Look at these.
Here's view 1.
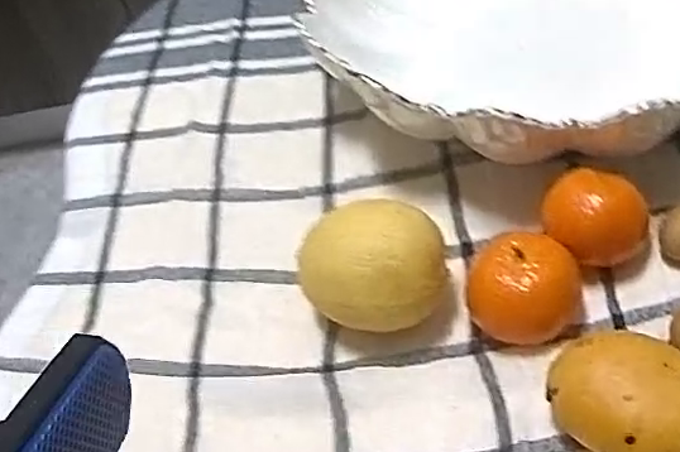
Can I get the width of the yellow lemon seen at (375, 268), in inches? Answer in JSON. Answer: {"result_in": 2.4}
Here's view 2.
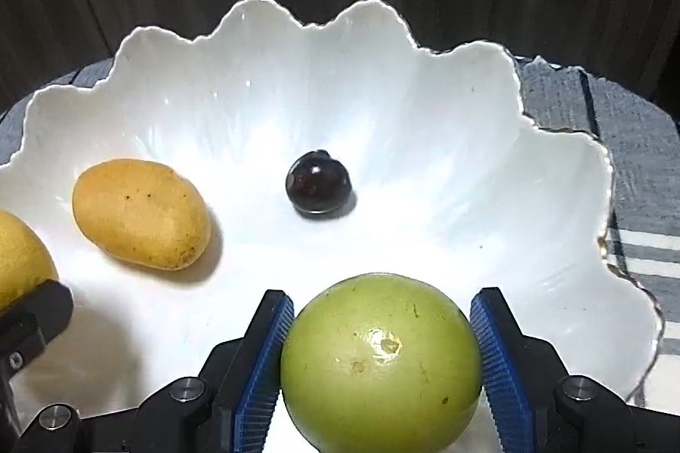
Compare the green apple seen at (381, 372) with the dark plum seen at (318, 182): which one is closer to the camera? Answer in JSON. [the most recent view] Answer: {"result": "green apple"}
